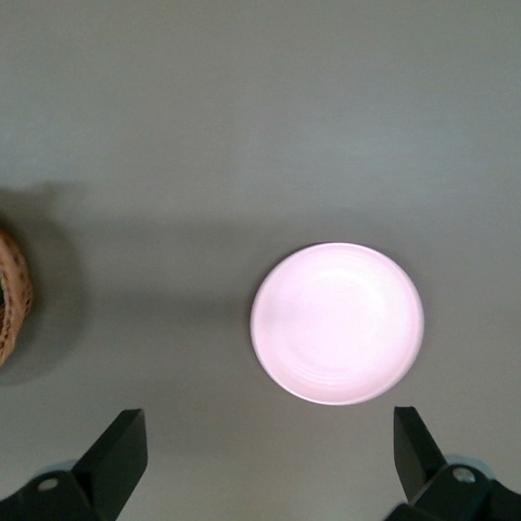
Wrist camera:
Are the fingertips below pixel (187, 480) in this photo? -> No.
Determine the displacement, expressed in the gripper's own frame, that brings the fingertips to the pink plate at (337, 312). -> 2.4 inches to the right, 1.6 inches down, 13.4 inches forward.
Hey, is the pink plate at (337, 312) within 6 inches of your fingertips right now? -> No.
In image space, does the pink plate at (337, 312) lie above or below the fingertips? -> Above.
